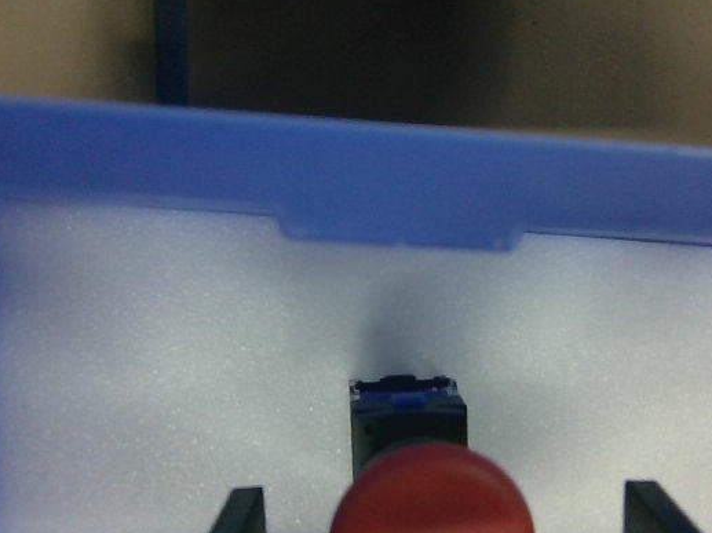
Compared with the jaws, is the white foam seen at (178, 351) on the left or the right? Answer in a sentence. From the hand's current position, the white foam seen at (178, 351) is to the left.
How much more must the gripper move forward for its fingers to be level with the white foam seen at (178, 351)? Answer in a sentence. Along the gripper's pointing direction, the white foam seen at (178, 351) lies ahead of the fingertips by 0.032 m.
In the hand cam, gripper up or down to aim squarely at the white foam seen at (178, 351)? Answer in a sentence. Aiming the end effector at the white foam seen at (178, 351) requires, in the camera image, a move up.
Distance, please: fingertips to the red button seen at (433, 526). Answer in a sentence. The gap from the gripper tips to the red button seen at (433, 526) is around 0.030 m.
